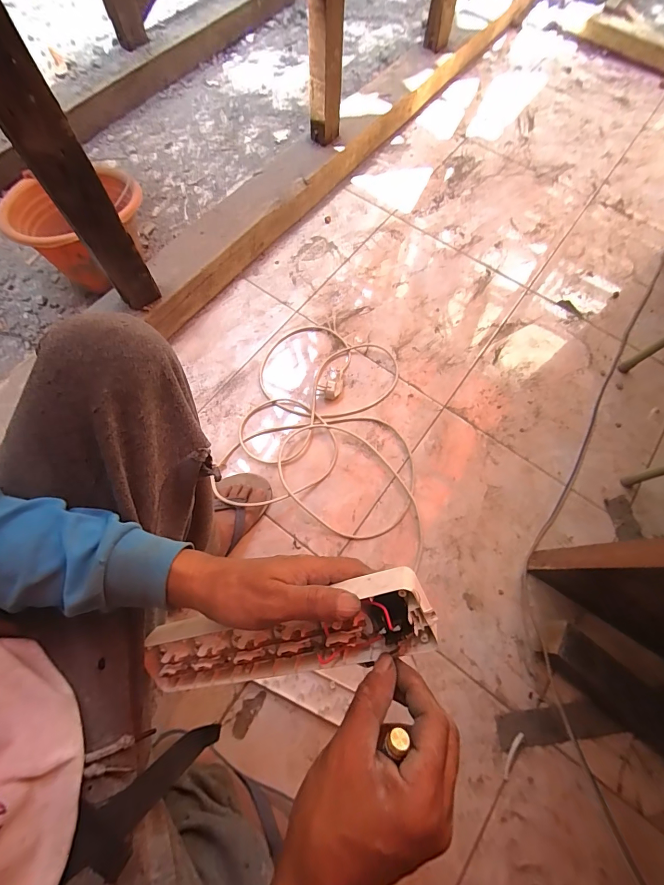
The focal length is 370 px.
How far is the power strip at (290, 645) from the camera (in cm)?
30.1
